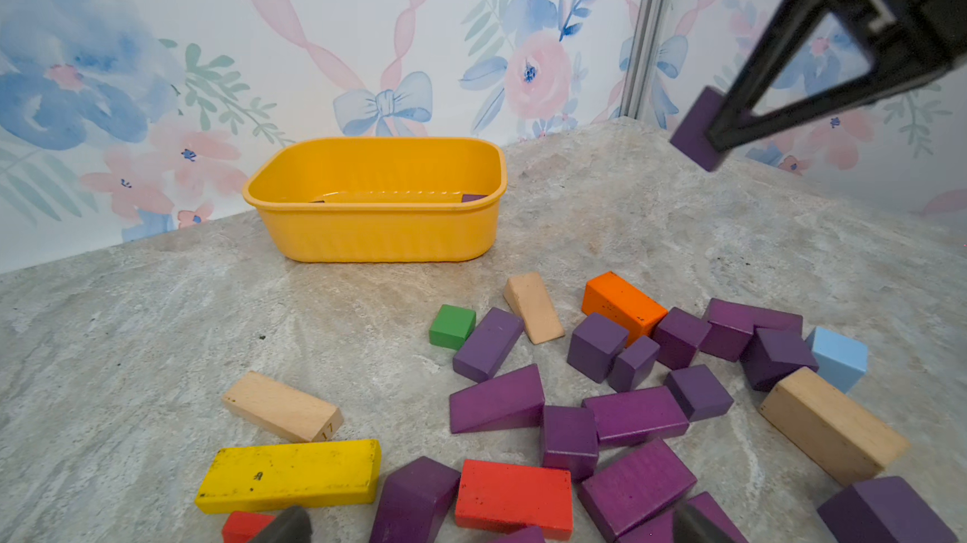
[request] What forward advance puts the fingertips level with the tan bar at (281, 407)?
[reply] Looks like 12.0 centimeters.
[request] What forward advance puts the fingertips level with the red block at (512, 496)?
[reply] Looks like 7.1 centimeters.
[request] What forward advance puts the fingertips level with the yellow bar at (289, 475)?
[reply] Looks like 8.1 centimeters.
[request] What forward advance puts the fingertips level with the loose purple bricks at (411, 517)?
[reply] Looks like 5.7 centimeters.
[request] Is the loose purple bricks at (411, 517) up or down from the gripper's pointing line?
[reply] The gripper should go down.
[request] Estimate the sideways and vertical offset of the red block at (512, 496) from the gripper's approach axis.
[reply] Aligning the claw with the red block at (512, 496) in the gripper frame takes 1.0 centimeters right and 8.4 centimeters down.
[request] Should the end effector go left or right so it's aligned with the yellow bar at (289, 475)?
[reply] Going by the photo, left.
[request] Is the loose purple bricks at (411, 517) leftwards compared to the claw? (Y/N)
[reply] Y.
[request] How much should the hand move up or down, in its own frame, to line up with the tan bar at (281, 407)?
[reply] The up/down offset of the tan bar at (281, 407) from the tool axis, in the gripper's own frame, is 7.1 centimeters down.
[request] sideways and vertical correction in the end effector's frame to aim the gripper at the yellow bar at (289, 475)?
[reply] It's 11.1 centimeters left and 8.1 centimeters down in the gripper's frame.
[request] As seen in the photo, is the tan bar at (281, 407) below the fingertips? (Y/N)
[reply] N.
